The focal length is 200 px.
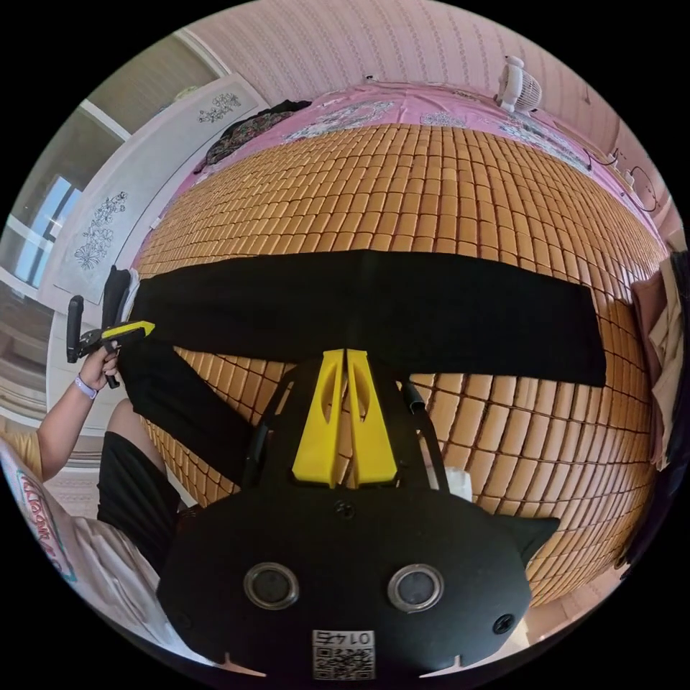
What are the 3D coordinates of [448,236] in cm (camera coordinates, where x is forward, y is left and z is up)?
(15.8, -9.5, 10.9)

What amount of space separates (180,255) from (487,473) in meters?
0.587

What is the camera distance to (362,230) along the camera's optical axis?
0.621ft

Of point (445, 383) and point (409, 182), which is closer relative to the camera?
point (445, 383)

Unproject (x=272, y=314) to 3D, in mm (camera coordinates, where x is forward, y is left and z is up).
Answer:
(191, 75, 38)

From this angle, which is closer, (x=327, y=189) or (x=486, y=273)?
(x=486, y=273)

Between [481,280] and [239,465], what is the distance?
27.9 centimetres

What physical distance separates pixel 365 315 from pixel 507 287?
124mm

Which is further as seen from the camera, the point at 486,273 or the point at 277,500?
the point at 486,273

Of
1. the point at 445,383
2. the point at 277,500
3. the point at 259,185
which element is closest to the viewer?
the point at 277,500

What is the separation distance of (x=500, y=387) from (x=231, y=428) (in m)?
0.242

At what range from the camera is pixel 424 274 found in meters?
0.155

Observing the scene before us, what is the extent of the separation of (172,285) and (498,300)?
47.4cm

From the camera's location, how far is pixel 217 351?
0.207 m

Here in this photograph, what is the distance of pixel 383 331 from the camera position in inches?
6.05

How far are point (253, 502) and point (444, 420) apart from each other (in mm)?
126

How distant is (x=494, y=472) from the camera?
10.7 cm

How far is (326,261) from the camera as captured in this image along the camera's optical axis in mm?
189

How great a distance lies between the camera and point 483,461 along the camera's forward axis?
4.40 inches

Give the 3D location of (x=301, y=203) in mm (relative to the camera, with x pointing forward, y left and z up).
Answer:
(231, 63, 206)

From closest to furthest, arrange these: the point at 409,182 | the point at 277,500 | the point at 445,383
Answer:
1. the point at 277,500
2. the point at 445,383
3. the point at 409,182

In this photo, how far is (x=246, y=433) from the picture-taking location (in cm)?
17.3

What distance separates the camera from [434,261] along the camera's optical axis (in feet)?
0.510
